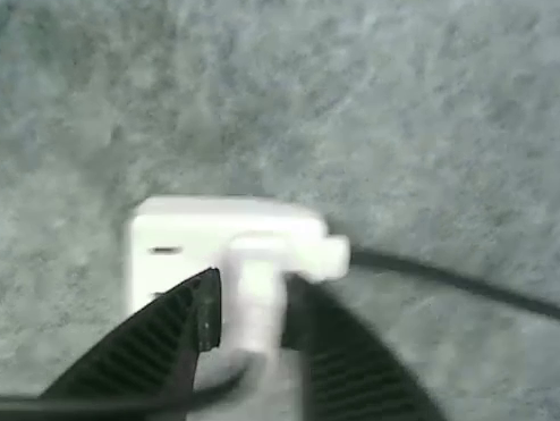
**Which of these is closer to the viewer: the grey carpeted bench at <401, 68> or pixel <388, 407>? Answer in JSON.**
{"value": "pixel <388, 407>"}

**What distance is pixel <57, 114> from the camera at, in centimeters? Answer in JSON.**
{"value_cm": 13}

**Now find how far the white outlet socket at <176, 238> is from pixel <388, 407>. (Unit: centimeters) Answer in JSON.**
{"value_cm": 6}

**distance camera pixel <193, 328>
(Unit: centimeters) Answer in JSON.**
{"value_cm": 11}

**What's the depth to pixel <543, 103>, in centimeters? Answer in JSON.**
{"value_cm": 14}

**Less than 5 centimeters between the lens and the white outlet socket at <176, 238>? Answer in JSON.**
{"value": false}

